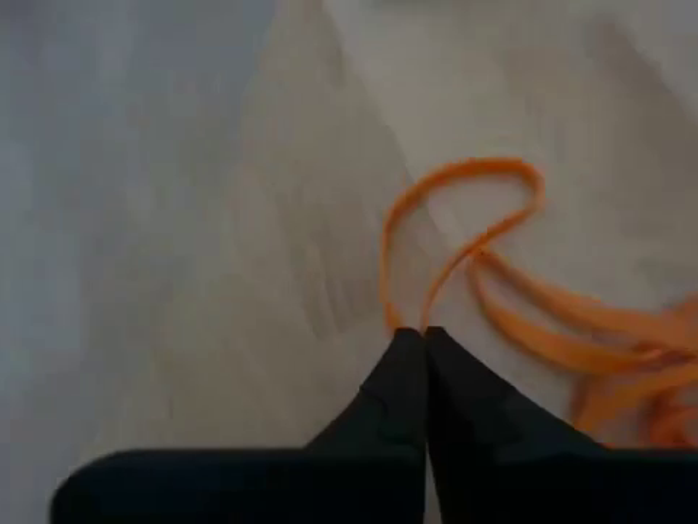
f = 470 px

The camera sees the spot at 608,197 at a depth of 13.1 centimeters.
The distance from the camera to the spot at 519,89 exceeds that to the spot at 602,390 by 3.6 centimeters.
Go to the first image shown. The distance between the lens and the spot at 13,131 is 17.1 centimeters.
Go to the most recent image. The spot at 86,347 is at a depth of 13.7 centimeters.
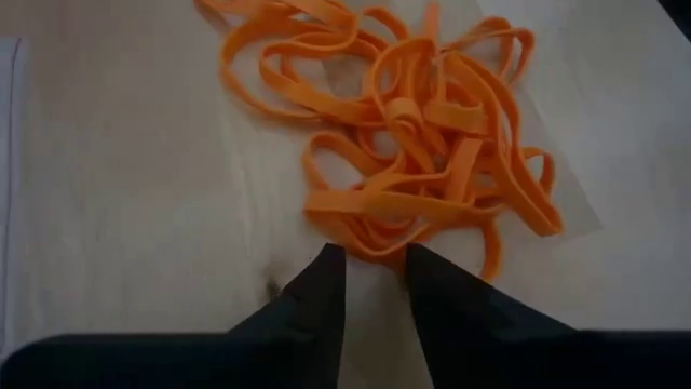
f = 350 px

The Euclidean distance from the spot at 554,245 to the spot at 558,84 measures 7.8 centimeters.
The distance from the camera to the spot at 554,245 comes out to 12.7 centimeters.
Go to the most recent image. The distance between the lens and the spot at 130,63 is 12.1 centimeters.
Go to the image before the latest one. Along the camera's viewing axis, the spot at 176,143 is 15.9 centimeters out.
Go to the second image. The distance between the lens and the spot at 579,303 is 12.0 centimeters.
